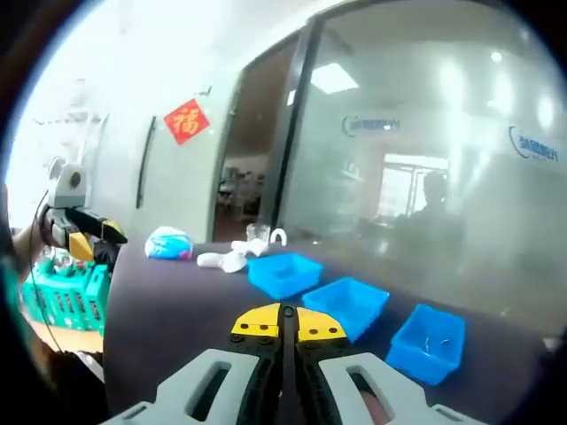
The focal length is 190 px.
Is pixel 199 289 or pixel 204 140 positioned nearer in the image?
pixel 199 289

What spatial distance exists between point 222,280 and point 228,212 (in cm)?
127.8

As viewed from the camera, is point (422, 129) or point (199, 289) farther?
point (422, 129)

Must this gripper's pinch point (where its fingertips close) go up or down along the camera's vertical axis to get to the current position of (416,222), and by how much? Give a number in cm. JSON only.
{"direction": "up", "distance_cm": 4.3}

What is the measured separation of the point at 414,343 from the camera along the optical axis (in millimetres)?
239

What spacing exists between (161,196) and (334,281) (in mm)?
1555

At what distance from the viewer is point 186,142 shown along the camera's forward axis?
53.51 inches

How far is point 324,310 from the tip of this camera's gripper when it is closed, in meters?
0.186

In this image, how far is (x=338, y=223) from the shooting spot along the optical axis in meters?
0.702

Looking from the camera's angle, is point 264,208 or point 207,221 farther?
point 207,221

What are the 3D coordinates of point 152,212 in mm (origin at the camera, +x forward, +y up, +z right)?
(1313, 50, -1234)

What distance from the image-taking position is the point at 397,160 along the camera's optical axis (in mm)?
522

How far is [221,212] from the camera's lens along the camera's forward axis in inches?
65.23

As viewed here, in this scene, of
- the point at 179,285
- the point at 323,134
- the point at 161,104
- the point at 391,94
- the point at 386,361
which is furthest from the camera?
the point at 161,104

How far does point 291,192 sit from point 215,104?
1288 millimetres

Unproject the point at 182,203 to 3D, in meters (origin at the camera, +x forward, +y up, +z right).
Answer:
(1.469, 0.138, -0.986)

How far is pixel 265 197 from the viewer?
0.966 m

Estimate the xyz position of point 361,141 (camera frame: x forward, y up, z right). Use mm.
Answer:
(621, 286, 249)

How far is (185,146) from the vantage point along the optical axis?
1.367 m

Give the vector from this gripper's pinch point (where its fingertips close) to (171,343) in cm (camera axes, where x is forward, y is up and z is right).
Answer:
(5.0, -11.9, -18.2)

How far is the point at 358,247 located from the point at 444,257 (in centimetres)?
30.8

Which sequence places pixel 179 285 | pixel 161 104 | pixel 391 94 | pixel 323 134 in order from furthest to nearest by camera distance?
pixel 161 104 > pixel 323 134 > pixel 391 94 > pixel 179 285

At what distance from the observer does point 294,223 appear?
0.885 m

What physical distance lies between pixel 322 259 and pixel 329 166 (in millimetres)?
372

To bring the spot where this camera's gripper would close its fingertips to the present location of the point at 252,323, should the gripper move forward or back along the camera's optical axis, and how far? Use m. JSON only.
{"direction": "back", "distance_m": 0.046}

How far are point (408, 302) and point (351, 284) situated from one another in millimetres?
196

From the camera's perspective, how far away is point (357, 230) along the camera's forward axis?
0.640 m
